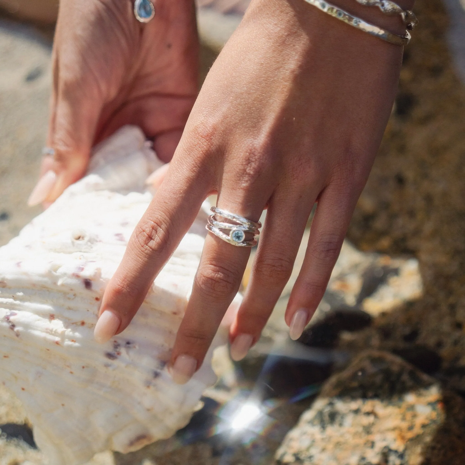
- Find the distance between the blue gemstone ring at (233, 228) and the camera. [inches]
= 10.7
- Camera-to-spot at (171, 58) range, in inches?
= 15.4
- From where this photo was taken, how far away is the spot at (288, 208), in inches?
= 11.1
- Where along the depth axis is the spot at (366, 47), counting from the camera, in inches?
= 11.2
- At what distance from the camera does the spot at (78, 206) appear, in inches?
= 12.5
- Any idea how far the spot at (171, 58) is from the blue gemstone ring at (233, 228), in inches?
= 6.3
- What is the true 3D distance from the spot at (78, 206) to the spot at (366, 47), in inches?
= 5.8
